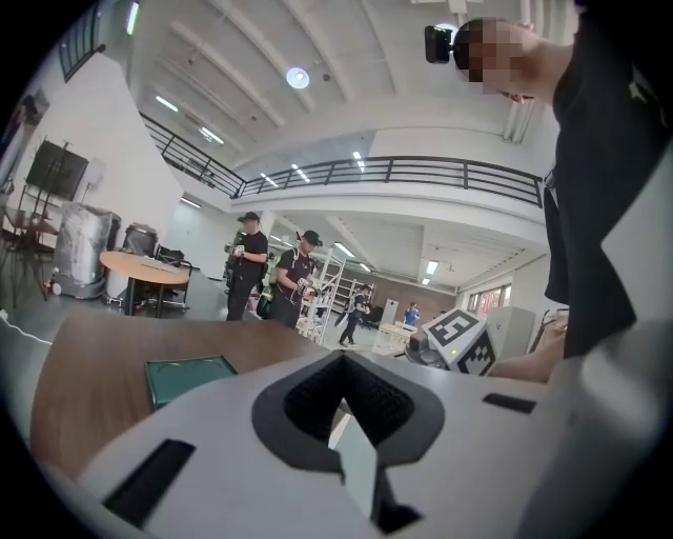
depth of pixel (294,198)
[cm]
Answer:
300 centimeters
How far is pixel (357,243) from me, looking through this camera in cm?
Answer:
448 centimeters
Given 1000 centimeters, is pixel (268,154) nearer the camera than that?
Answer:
yes
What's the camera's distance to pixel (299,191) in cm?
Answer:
291 centimeters
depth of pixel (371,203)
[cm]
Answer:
224 centimeters
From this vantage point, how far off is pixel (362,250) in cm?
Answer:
483 centimeters
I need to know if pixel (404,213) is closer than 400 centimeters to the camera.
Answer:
yes
